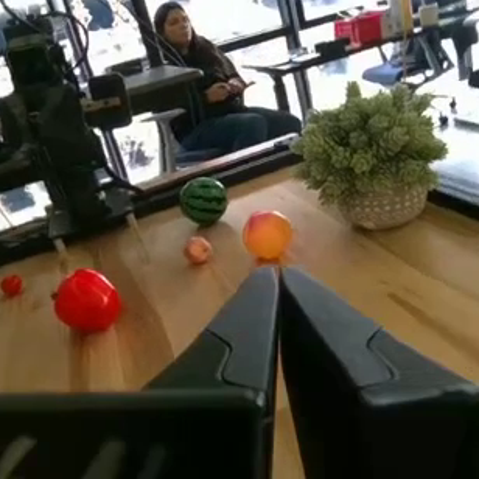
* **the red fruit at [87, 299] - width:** 2 inches
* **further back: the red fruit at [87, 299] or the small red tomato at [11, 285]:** the small red tomato
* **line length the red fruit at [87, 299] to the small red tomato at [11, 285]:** 8 inches
